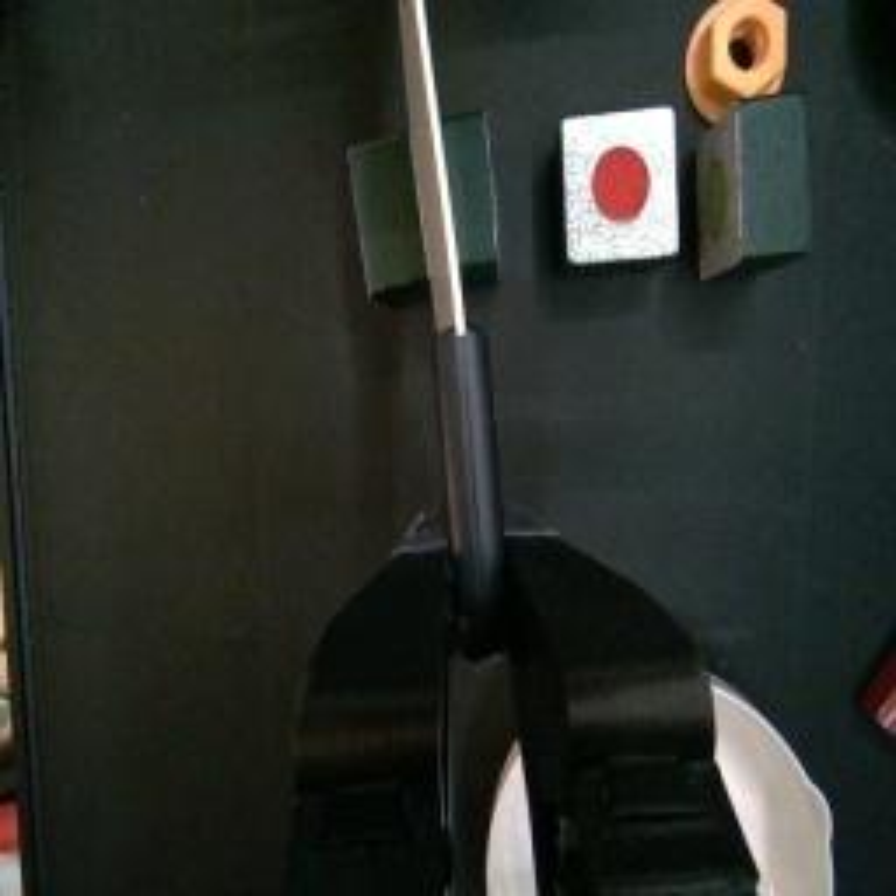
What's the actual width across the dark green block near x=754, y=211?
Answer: 33 millimetres
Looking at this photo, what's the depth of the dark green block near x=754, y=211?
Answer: 158 millimetres
